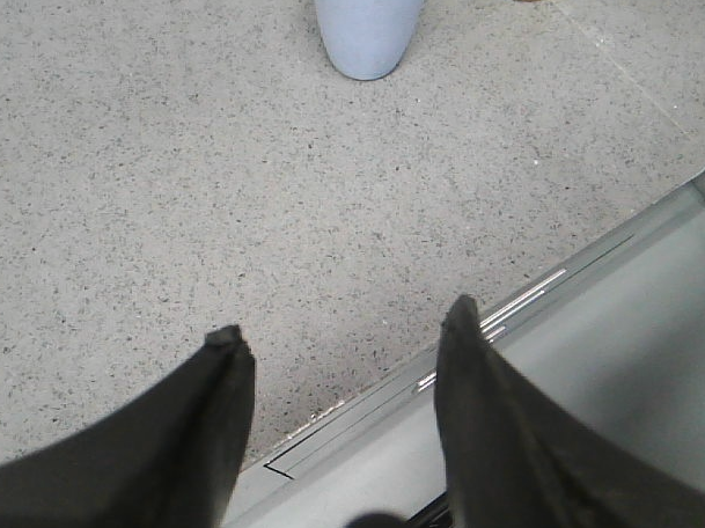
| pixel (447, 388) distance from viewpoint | 0.119 metres |
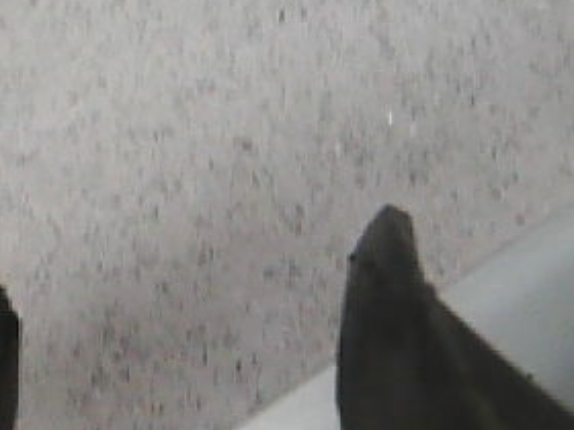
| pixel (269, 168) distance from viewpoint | 0.345 metres |
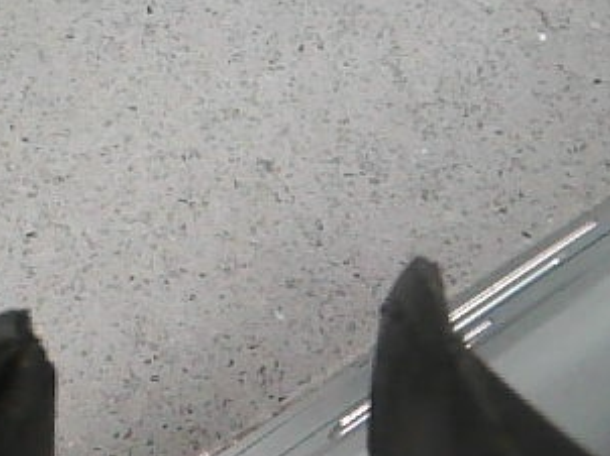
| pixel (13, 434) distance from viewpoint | 0.102 metres |
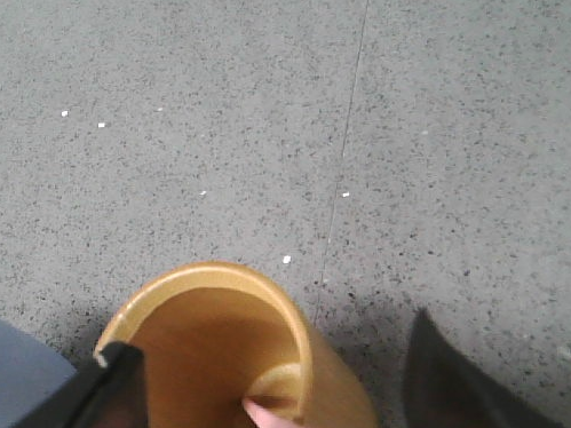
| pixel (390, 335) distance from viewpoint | 0.303 metres |
